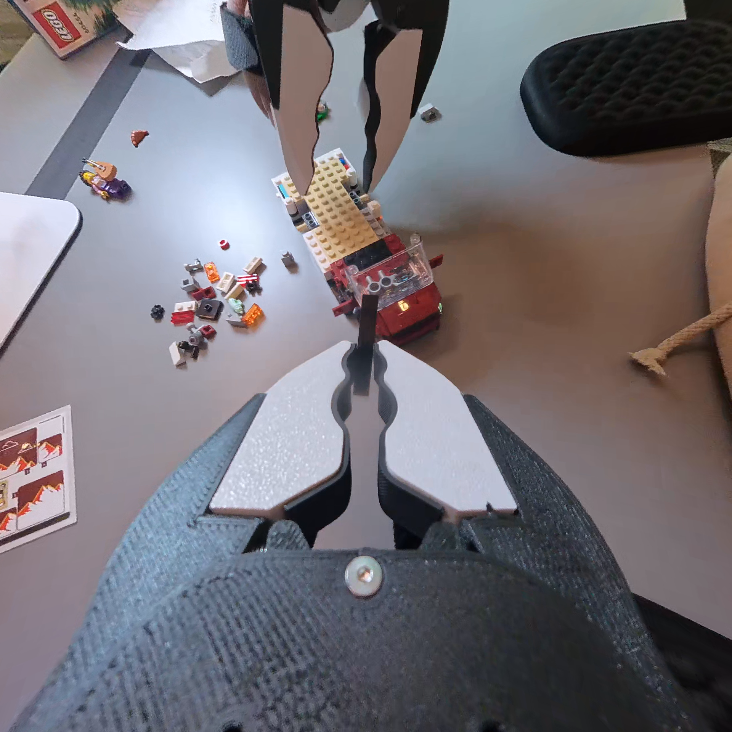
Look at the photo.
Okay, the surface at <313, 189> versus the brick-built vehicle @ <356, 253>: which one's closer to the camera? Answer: The brick-built vehicle @ <356, 253> is in front.
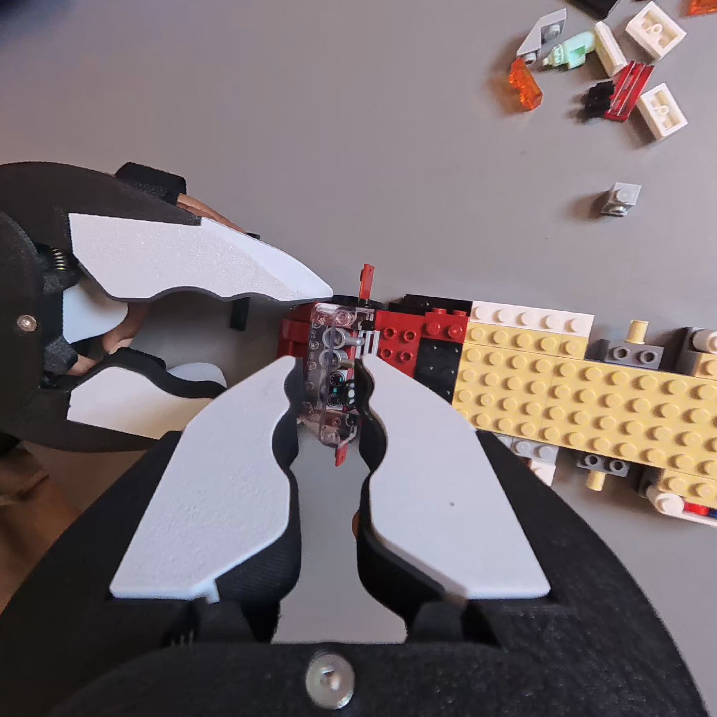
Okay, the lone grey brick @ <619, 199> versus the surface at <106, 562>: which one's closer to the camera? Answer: The surface at <106, 562> is in front.
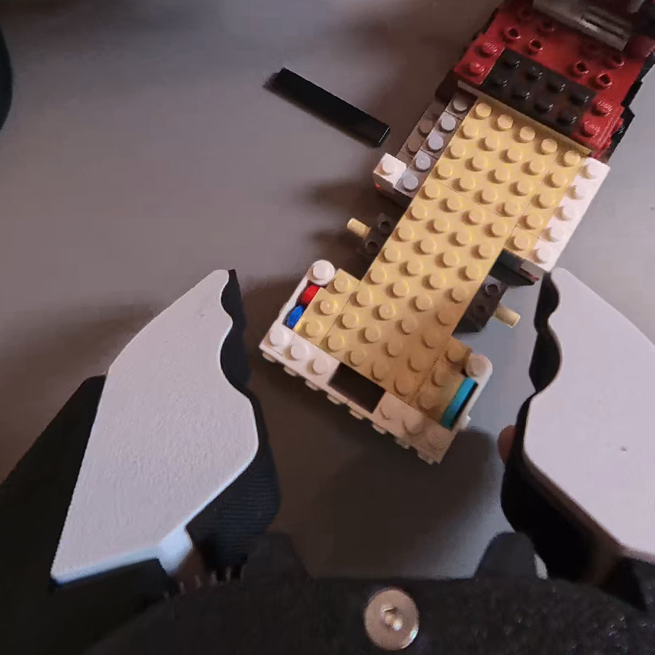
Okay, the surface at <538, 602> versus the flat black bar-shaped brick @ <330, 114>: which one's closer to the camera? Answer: The surface at <538, 602> is in front.
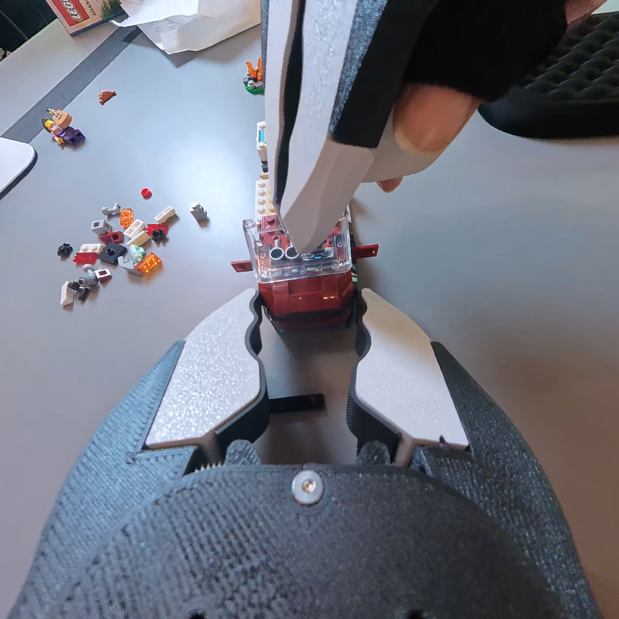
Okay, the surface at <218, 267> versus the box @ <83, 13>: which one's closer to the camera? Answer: The surface at <218, 267> is in front.
